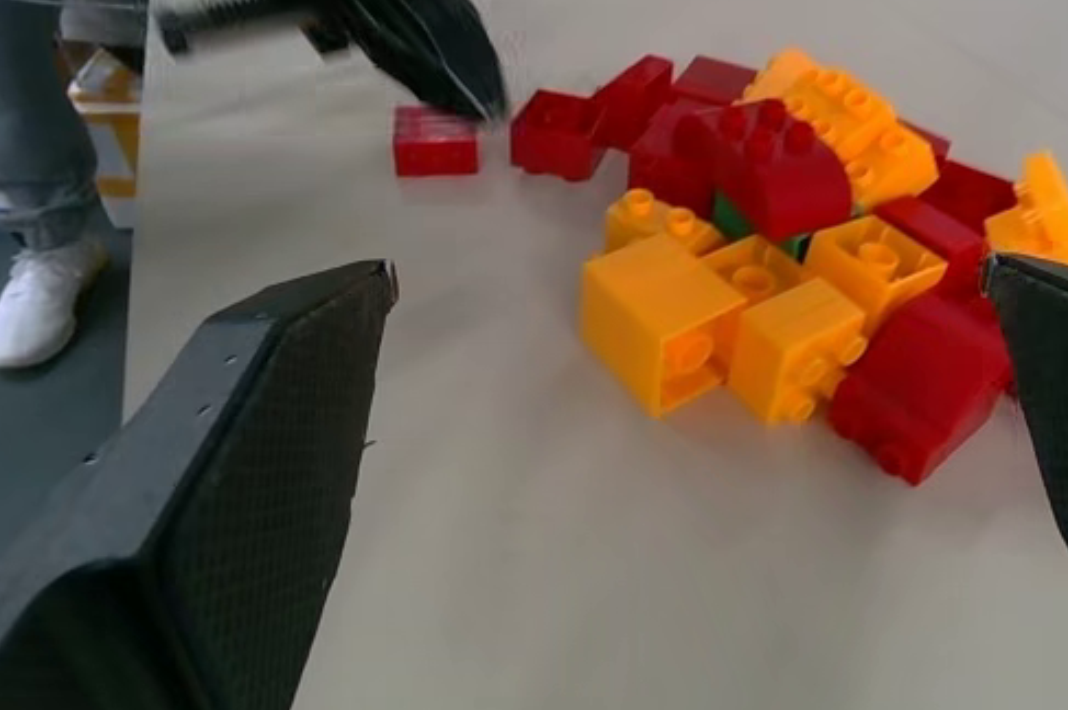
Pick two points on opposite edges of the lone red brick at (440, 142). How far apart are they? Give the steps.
True size ~ 3.0 cm
Edge pixels: (393, 142), (479, 142)
Size in pixels = 479 - 393 = 86 px
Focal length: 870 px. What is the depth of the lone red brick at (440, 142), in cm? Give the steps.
Depth = focal length * true size / size in pixels = 870 * 3.0 / 86 = 30.3 cm
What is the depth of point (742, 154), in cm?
26.2
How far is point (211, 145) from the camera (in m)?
0.32
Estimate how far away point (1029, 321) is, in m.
0.09
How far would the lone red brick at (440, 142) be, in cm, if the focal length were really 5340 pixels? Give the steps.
Depth = focal length * true size / size in pixels = 5340 * 3.0 / 86 = 186.3 cm
